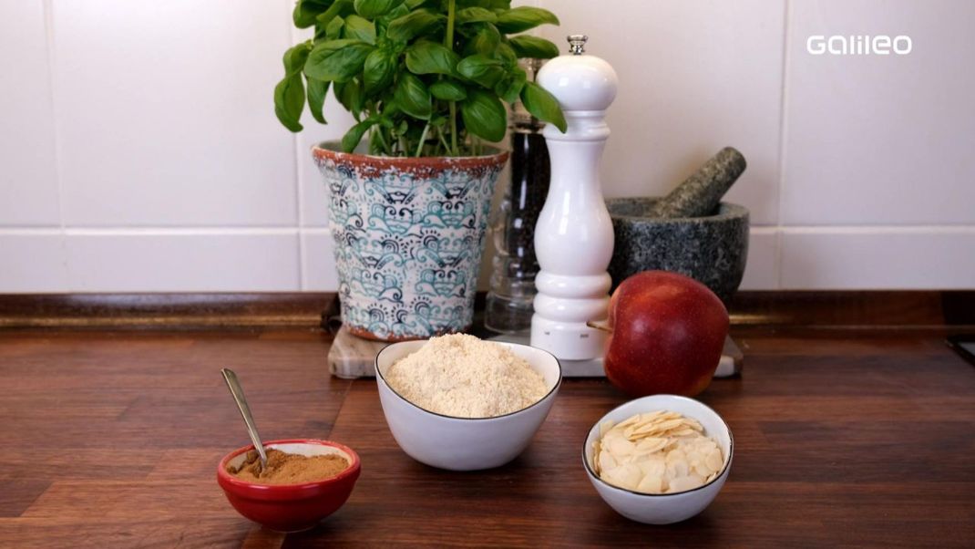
- is the camera less than 710 millimetres away from the white bowl of sliced almonds at (658, 458)
True or false?
- False
- Distance from the white bowl of flour at (465, 398) to the dark pepper grinder at (518, 222)? Roughly is fine. Say it as you would aloud.
- Two hundred eighty-one millimetres
- Report the depth value at the dark pepper grinder at (518, 222). Roughly is fine. Say it as you would aloud.
- One thousand one hundred eighty-seven millimetres
